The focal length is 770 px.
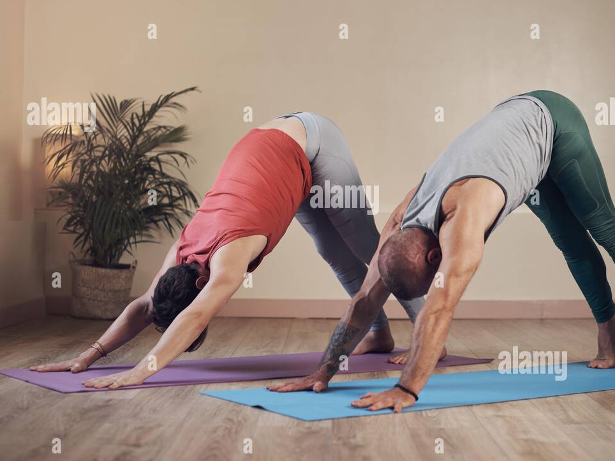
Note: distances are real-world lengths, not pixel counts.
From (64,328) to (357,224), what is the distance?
2086 millimetres

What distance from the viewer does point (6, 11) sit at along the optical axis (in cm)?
492

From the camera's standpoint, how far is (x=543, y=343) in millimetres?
3945

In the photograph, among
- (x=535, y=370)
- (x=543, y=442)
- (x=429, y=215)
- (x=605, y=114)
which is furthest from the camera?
(x=605, y=114)

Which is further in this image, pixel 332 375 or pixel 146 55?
pixel 146 55

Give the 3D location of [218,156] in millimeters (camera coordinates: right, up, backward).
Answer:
(-608, 507, -5288)

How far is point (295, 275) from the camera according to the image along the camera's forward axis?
524 cm

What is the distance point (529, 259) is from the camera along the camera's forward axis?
17.2 ft

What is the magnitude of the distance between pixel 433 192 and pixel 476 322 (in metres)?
2.77

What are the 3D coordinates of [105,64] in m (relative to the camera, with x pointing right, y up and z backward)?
(-1.38, 1.13, -5.30)

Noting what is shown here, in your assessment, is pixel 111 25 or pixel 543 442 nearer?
pixel 543 442

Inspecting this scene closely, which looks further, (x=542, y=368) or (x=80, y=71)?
(x=80, y=71)

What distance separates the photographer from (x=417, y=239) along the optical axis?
2.35 meters

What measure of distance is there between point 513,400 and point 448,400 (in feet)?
0.73

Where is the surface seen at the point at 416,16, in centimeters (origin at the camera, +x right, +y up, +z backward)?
(76, 149, -530)

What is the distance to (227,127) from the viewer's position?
17.4 feet

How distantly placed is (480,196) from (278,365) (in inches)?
48.6

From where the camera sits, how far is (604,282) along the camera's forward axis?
3050mm

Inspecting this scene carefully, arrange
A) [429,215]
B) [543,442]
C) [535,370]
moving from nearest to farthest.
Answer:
[543,442] < [429,215] < [535,370]

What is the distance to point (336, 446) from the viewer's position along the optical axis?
1871mm

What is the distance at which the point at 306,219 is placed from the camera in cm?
340

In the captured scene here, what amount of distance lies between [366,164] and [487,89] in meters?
1.00

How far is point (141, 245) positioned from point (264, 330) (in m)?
1.23
